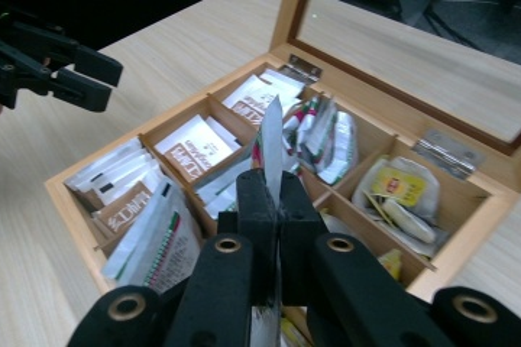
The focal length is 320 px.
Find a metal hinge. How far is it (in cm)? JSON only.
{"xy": [455, 158], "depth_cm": 21.1}
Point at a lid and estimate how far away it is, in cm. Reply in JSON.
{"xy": [475, 90], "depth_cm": 35.4}
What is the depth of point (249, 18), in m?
0.50
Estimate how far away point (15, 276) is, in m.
0.27
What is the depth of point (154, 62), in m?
0.45
